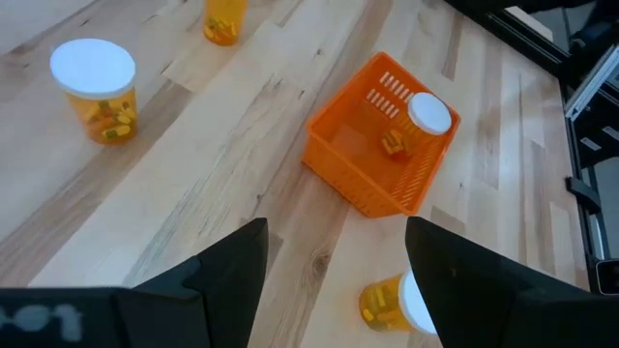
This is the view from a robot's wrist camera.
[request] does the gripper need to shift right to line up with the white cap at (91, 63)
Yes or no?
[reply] no
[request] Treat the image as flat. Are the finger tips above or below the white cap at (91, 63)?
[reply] In the image, the finger tips are below the white cap at (91, 63).
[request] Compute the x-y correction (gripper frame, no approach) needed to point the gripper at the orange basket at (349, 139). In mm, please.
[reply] The gripper should go 29 millimeters to the right and 22 millimeters down.
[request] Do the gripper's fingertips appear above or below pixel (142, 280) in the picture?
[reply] The gripper's fingertips appear above pixel (142, 280) in the picture.
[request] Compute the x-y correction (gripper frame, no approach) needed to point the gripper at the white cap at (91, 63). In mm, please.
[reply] To center the white cap at (91, 63) on the tool axis, the gripper moves 149 millimeters to the left and 56 millimeters up.
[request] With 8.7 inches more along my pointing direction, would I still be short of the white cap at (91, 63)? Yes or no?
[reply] no
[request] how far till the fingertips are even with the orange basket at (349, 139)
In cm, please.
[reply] Approximately 23.3 centimeters.
